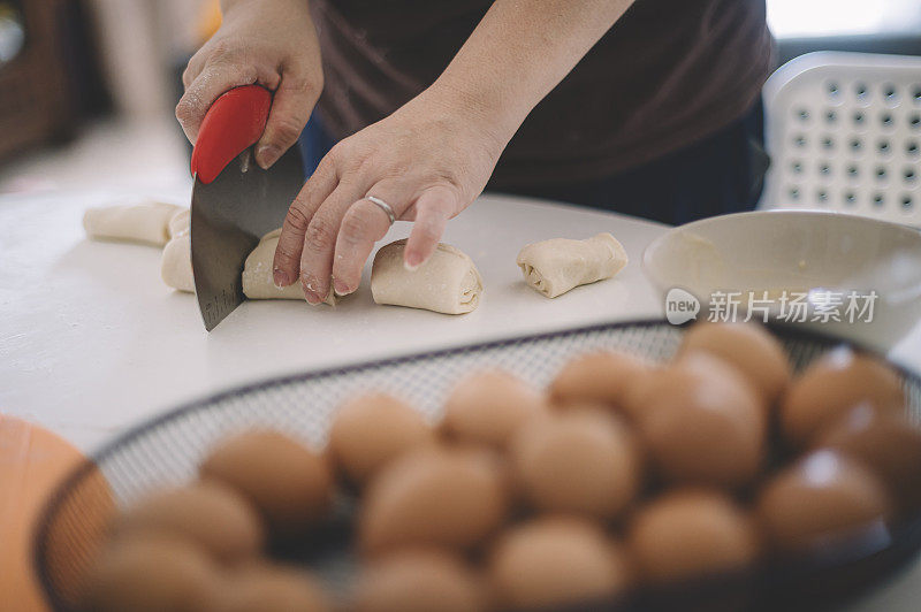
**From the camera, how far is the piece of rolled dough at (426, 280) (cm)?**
56.5 centimetres.

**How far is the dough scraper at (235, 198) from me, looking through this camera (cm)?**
59.6 centimetres.

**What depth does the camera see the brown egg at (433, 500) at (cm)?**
32.9 centimetres.

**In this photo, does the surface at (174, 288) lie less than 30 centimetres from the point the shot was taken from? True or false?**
False.

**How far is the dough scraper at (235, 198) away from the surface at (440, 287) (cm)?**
13.1 centimetres.

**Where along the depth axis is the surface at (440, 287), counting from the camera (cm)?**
56.2 centimetres.

